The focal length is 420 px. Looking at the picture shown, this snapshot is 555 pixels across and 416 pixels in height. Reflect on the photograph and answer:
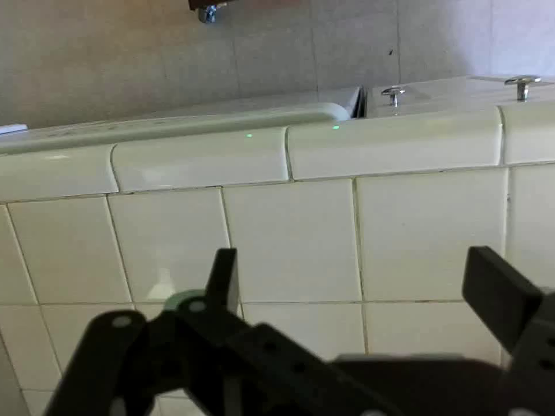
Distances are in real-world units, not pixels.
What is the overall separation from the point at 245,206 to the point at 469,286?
22.8 centimetres

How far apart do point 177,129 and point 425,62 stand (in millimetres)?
445

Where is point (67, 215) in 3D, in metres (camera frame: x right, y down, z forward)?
(-0.199, 0.007, 0.401)

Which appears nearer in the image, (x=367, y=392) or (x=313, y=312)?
(x=367, y=392)

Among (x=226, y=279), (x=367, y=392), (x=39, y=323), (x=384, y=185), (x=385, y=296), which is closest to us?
(x=367, y=392)

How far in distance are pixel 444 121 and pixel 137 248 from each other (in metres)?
0.286

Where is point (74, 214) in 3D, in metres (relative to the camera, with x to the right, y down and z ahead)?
(-0.191, 0.006, 0.399)

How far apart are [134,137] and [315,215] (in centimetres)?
17.5

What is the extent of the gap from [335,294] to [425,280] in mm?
77

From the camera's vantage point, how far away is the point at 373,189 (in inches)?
13.17

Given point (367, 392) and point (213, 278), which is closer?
point (367, 392)

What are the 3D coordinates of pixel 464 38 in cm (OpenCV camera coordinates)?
(27.5, -25.0, 62.9)

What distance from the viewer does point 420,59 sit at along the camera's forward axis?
65.0 centimetres

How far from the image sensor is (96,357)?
0.094 metres

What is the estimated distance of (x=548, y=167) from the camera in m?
0.305

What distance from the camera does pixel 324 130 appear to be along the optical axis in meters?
0.327

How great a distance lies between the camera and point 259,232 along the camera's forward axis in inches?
14.45

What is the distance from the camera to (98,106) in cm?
78.8

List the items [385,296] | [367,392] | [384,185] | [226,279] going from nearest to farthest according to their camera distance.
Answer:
1. [367,392]
2. [226,279]
3. [384,185]
4. [385,296]

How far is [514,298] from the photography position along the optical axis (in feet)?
0.420

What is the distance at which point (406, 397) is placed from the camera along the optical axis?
0.084 metres

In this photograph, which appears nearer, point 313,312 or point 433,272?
point 433,272

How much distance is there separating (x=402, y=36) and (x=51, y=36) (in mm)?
609
